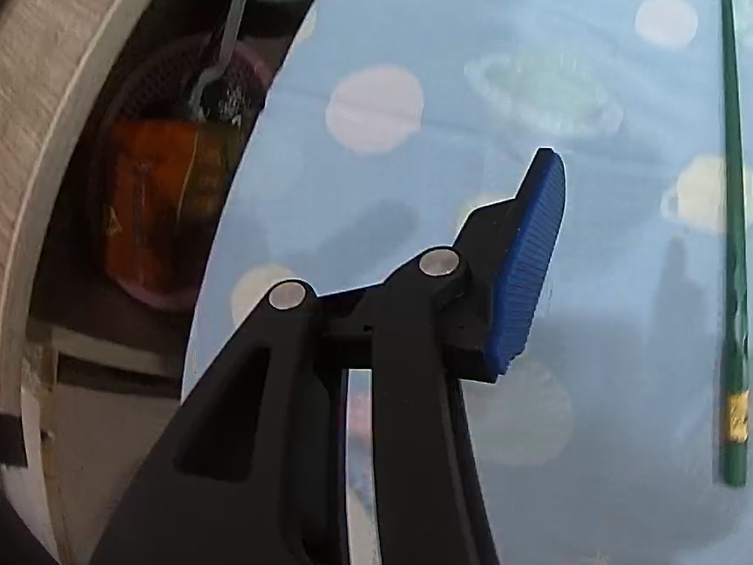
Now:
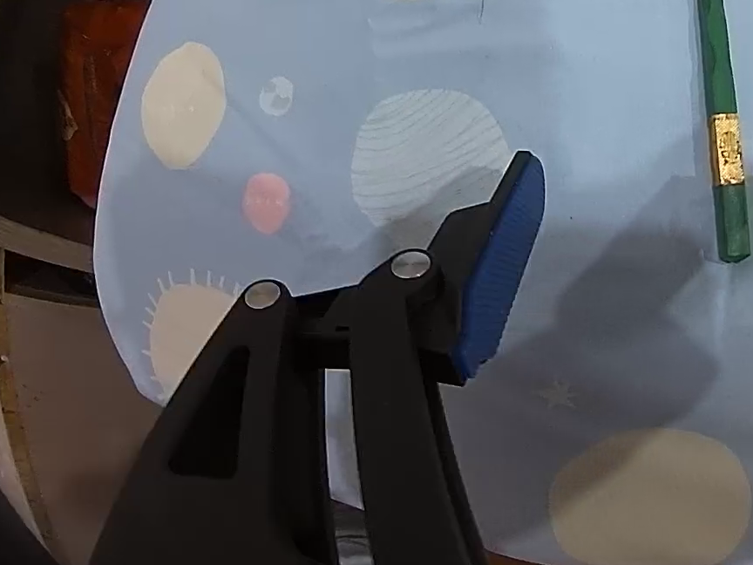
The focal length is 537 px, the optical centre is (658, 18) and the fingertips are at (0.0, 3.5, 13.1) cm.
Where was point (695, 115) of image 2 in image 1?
[713, 390]
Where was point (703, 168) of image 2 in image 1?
[715, 427]
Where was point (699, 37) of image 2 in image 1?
[724, 329]
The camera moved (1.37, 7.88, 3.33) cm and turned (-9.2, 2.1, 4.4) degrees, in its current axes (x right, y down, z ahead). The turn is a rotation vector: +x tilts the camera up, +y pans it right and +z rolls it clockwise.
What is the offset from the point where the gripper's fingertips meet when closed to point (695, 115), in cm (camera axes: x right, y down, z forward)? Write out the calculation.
In image 1: (713, 390)
Lens distortion: too large to triangulate
Depth by eye ≈ 14.8 cm
Right of the camera = (x − centre x) × depth / focal length = (695 − 658) × 14.8 / 537 = 1.0 cm
Down from the camera = (y − centre y) × depth / focal length = (115 − 18) × 14.8 / 537 = 2.7 cm
From the fingertips = (right, down, depth) − fingertips = (1.0, 2.7, 14.8) − (0.0, 3.5, 13.1) = (1.0, -0.8, 1.7) cm
If I closed now, would that point be between the fingertips? no
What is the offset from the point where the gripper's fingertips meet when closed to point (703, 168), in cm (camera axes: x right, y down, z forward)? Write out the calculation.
In image 1: (715, 427)
Lens distortion: too large to triangulate
Depth by eye ≈ 14.1 cm
Right of the camera ≈ 1.2 cm
Down from the camera ≈ 4.1 cm
From the fingertips = (right, down, depth) − fingertips = (1.2, 4.1, 14.1) − (0.0, 3.5, 13.1) = (1.2, 0.6, 1.0) cm
If I closed now, would that point be between the fingertips? maybe
